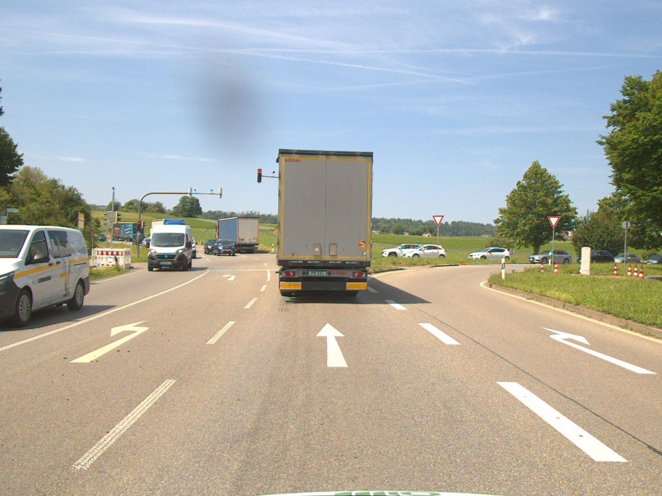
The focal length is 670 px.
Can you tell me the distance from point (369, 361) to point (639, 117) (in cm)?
2712

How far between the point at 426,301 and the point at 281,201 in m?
5.06

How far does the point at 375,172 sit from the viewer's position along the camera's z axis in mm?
17743

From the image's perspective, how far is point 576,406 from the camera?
6.59 m

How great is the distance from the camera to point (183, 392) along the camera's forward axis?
6.95 m

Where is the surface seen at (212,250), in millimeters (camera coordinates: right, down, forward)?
(-12989, 235, 74066)

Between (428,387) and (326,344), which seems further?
(326,344)

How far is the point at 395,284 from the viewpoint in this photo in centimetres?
2757

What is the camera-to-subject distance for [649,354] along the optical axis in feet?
33.1

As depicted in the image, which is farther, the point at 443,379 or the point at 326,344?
the point at 326,344

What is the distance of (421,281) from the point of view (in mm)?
30565

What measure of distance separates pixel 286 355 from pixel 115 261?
109 feet

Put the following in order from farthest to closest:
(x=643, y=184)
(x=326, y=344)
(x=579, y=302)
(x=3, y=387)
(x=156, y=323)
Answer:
(x=643, y=184) > (x=579, y=302) > (x=156, y=323) > (x=326, y=344) > (x=3, y=387)

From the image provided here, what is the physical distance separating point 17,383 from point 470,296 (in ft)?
52.7

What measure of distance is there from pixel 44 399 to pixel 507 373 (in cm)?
535

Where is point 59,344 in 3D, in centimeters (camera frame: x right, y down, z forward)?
(-410, 139, 1026)

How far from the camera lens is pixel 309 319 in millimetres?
14136

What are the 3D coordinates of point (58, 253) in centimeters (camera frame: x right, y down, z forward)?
(-579, 12, 1443)

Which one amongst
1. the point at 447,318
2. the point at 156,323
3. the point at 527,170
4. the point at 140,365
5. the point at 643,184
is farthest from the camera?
the point at 527,170

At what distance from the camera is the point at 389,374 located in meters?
8.15

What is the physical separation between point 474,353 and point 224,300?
34.0ft

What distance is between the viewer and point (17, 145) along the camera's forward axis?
2371 centimetres

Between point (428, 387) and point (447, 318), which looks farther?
point (447, 318)
